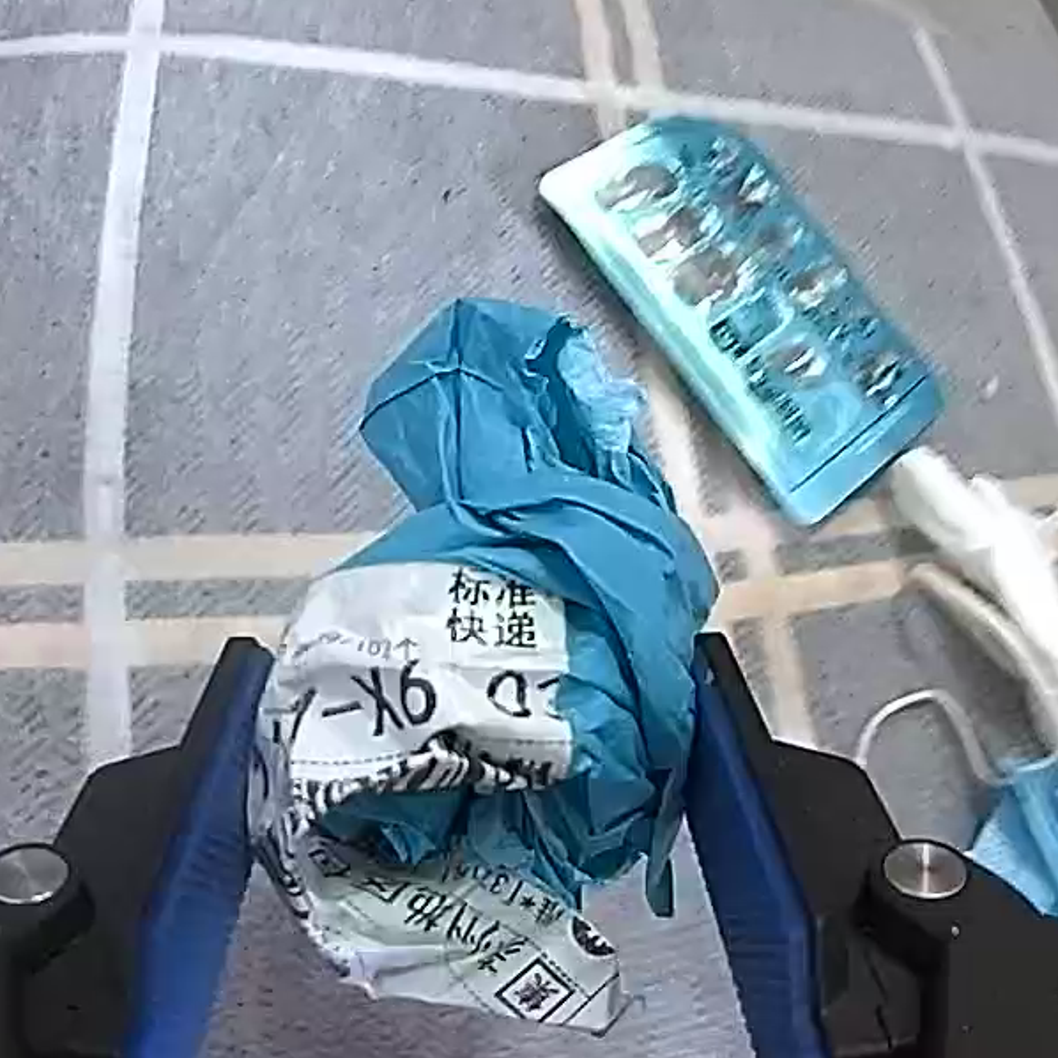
Say the depth of the teal blister pack at pixel (733, 276). In mm, please. Format: JSON
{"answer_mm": 244}
Estimate the actual length of the teal blister pack at pixel (733, 276). In mm, please. Format: JSON
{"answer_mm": 99}
